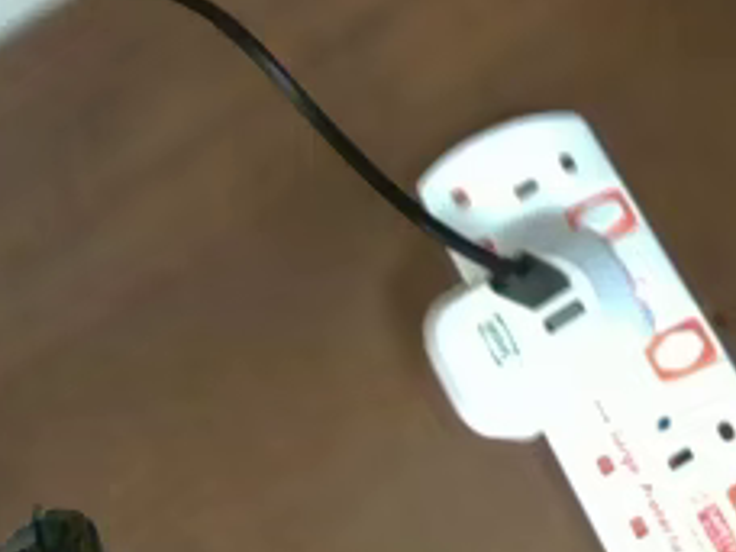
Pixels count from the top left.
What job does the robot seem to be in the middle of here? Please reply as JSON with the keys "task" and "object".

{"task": "probably plugging in or unplugging a charger or its cable", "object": "white charger on a power strip"}

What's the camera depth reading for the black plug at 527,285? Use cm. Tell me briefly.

I'd estimate 33.1cm.

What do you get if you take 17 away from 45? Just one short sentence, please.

Taking 17 away from 45 leaves 28.

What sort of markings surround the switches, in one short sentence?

The switches have reddish-orange outlines around them.

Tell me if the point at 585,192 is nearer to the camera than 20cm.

no

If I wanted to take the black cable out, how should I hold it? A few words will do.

Grip the connector, not the cord.

